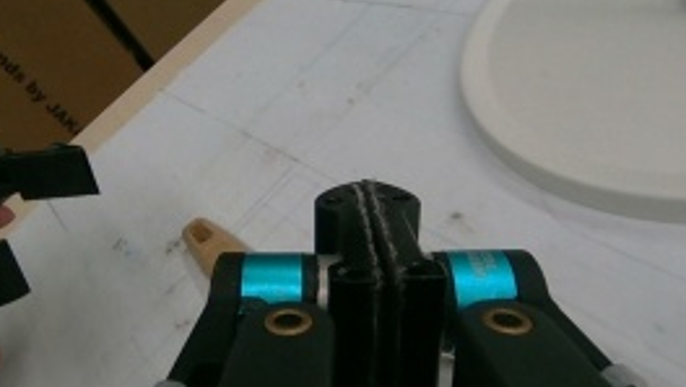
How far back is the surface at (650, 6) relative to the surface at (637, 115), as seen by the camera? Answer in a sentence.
Along the viewing axis, the surface at (650, 6) lies beyond the surface at (637, 115) by 3.5 centimeters.
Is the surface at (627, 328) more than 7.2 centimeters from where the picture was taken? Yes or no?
Yes
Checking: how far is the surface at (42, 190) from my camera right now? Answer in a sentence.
In this image, the depth of the surface at (42, 190) is roughly 25.6 centimeters.
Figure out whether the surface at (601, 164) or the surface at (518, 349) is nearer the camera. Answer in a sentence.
From the camera's viewpoint, the closer of the surface at (518, 349) and the surface at (601, 164) is the surface at (518, 349).
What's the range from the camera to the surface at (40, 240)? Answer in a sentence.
The depth of the surface at (40, 240) is 38.4 centimeters.
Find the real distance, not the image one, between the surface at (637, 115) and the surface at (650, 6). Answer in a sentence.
Measured in 3D, the distance from the surface at (637, 115) to the surface at (650, 6) is 6.5 centimeters.
